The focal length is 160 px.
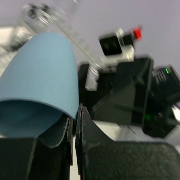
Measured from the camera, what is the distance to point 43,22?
0.442 metres

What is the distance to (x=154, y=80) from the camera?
0.293 metres

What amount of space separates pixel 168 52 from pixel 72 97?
623mm

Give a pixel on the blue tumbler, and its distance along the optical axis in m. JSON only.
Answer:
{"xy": [36, 80], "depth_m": 0.110}

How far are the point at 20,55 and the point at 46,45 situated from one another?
1.02 inches

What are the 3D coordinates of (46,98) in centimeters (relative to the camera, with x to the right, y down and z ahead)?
(-2.9, 0.6, 10.2)

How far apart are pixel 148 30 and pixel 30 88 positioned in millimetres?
638

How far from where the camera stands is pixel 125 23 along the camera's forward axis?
656mm

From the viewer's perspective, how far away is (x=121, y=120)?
0.654ft

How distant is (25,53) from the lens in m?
0.136

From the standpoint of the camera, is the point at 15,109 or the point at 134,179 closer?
the point at 134,179

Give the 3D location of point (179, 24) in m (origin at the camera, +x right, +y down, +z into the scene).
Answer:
(0.327, -0.238, 0.578)

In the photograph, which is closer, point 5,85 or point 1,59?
point 5,85

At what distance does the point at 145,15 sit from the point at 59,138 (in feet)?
2.184

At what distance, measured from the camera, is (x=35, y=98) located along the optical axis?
10.0cm

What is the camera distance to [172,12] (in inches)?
22.56

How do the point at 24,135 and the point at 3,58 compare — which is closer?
the point at 24,135

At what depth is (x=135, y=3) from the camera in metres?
0.615
